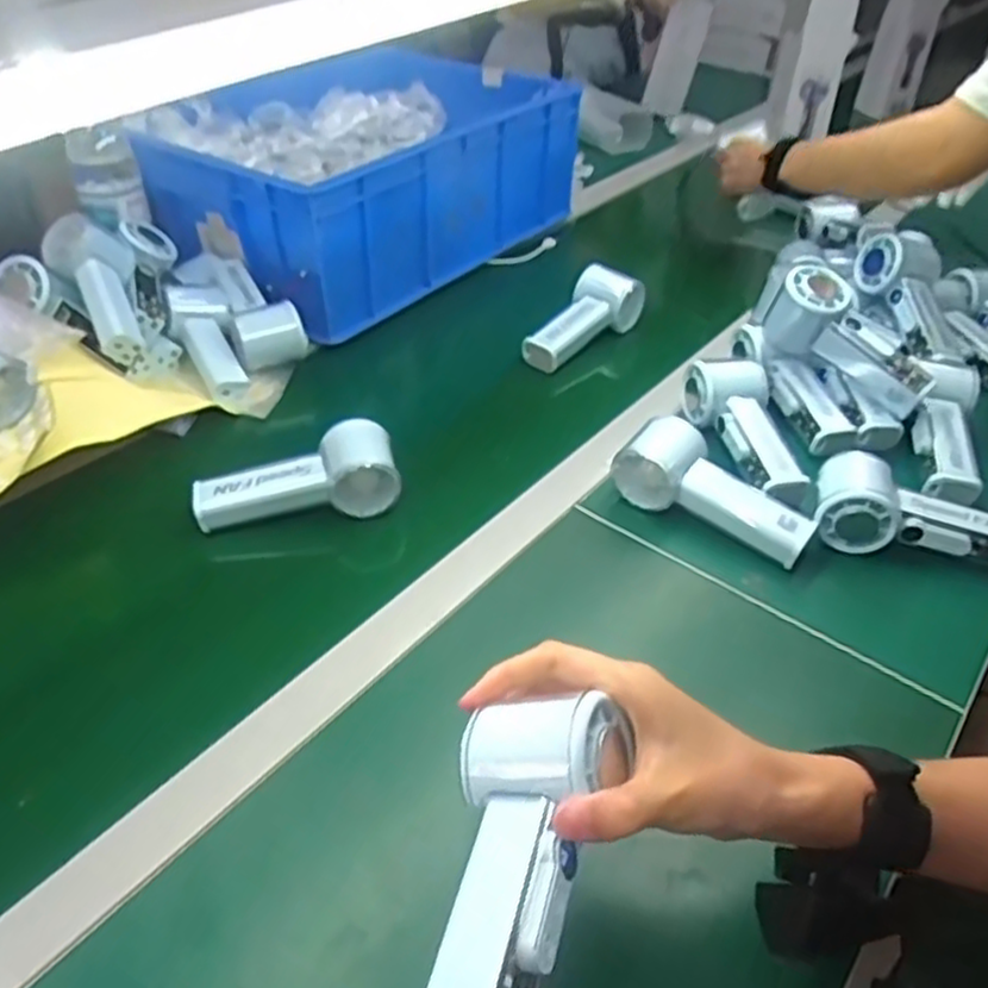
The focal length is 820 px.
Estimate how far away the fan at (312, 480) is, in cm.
62.7
